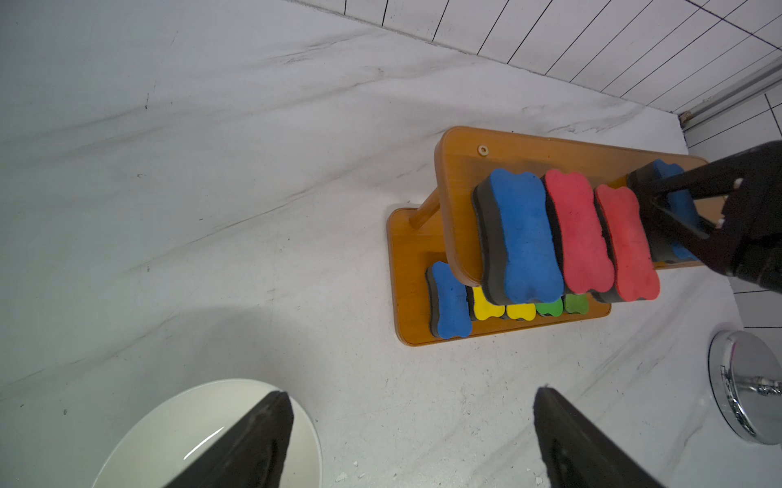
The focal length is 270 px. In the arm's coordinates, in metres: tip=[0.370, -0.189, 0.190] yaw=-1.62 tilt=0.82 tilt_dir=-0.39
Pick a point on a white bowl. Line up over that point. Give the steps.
White bowl: pixel (211, 427)
Spot straight below the gripper: (340, 358)
Gap right in the image ≈ -0.095 m
Gap up in the image ≈ -0.045 m
Image right, in the arm's axes = (cos(yaw), sin(yaw)) = (cos(-1.62), sin(-1.62)) = (-0.049, -0.999)
Image up, in the arm's axes = (-sin(yaw), cos(yaw)) = (0.999, -0.049)
Move = gap right · image right + gap up · image up = -0.095 · (-0.049, -0.999) + (-0.045) · (0.999, -0.049) = (-0.040, 0.097) m
Target = tip + move = (0.370, -0.189) + (-0.040, 0.097) = (0.330, -0.092) m
Distance to move = √((-0.040)² + 0.097²) = 0.105 m
Lined up before the move (within 0.02 m)? 0.105 ≥ 0.02, so no
